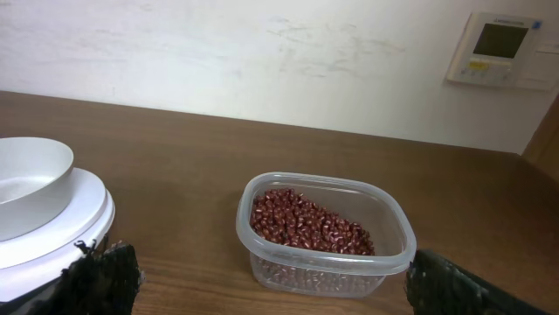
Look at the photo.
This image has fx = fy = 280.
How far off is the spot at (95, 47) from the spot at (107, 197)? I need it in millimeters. 395 millimeters
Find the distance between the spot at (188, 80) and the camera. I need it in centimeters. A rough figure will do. 59 centimeters
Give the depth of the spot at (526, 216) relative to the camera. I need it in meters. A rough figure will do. 0.43 meters
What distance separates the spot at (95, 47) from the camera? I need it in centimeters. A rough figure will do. 56 centimeters
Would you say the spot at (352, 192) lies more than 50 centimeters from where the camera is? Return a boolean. false
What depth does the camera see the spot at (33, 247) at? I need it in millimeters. 244 millimeters
